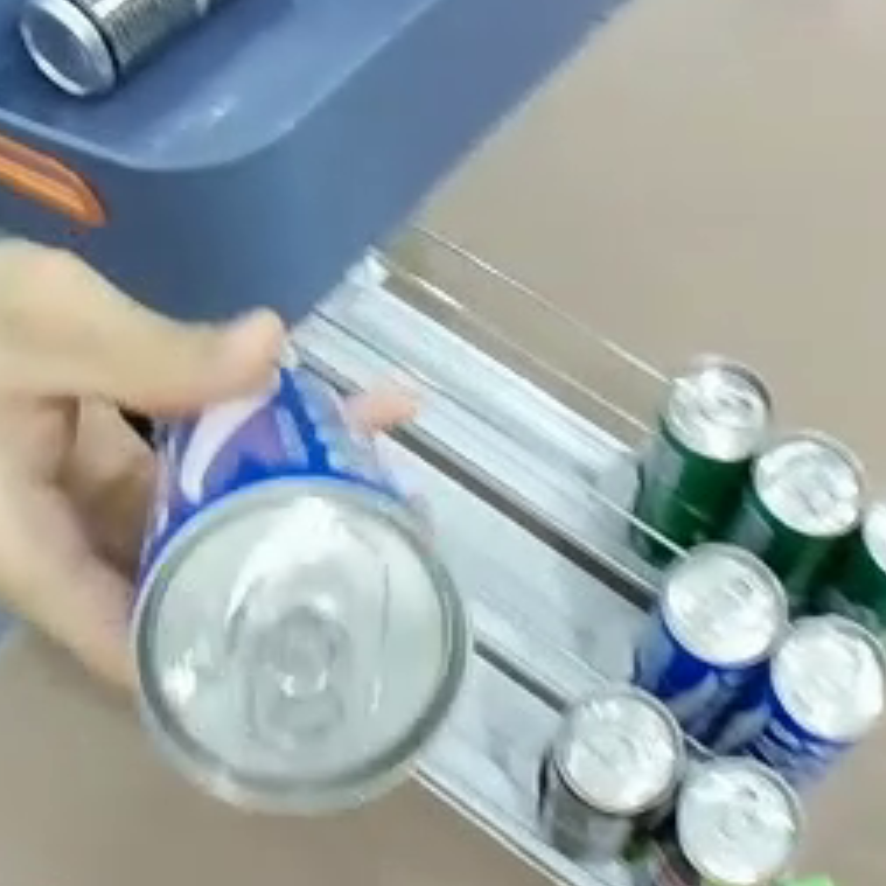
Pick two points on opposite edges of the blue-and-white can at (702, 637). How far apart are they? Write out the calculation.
Actual span ≈ 4.9 cm
Opposite edges: (652, 614), (760, 664)
Span in pixels = sqrt((760 - 652)^2 + (664 - 614)^2) = 119 px
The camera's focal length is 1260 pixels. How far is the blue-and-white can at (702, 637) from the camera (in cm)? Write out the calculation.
Distance from the camera = focal length * actual span / span in pixels = 1260 * 4.9 / 119 = 51.9 cm
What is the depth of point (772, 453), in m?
0.535
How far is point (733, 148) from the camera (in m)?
0.795
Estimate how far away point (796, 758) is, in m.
0.509
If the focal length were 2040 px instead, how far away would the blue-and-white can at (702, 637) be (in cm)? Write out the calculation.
Distance from the camera = focal length * actual span / span in pixels = 2040 * 4.9 / 119 = 84.0 cm
